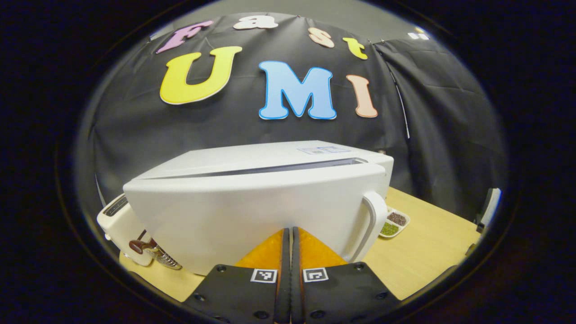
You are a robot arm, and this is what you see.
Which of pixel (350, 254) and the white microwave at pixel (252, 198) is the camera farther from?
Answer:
pixel (350, 254)
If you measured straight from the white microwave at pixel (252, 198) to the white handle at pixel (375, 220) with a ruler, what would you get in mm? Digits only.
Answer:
131
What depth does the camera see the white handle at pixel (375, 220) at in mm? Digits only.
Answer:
124
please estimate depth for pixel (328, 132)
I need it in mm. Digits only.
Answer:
616
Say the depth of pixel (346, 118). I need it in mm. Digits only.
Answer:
638
